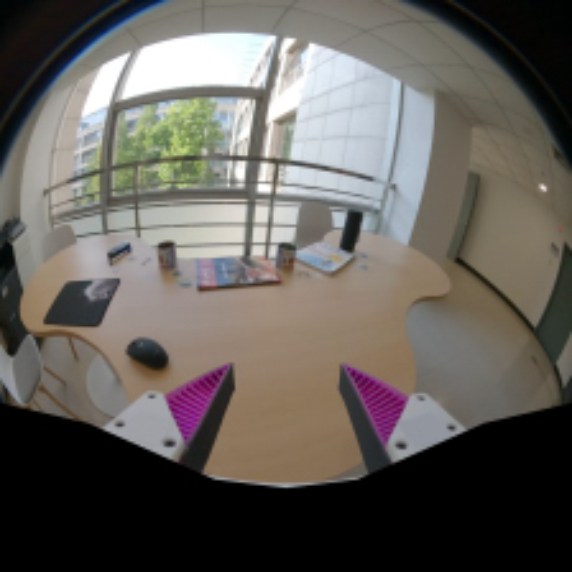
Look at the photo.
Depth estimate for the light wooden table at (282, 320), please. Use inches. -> It's about 22.8 inches away.
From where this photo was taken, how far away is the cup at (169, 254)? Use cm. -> The camera is 69.3 centimeters from the cup at (169, 254).
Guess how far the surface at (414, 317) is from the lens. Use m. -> The camera is 2.034 meters from the surface at (414, 317).
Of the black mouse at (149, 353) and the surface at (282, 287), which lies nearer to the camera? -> The black mouse at (149, 353), I think.
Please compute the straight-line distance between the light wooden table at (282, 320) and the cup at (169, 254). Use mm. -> approx 453 millimeters
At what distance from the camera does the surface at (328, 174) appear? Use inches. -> The camera is 80.0 inches from the surface at (328, 174).
